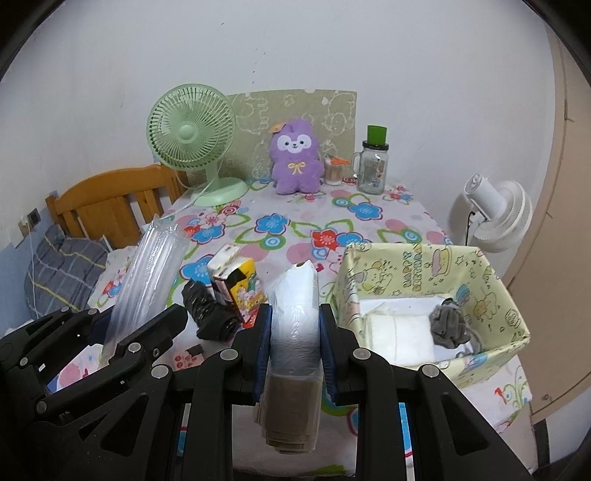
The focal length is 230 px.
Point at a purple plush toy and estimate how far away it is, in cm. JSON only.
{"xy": [298, 169], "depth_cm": 55.9}
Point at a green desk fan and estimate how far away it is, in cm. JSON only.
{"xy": [191, 122], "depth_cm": 39.3}
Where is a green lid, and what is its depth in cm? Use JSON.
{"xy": [376, 134], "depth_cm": 49.3}
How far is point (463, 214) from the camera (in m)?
0.752
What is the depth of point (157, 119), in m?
0.380
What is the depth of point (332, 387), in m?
0.070
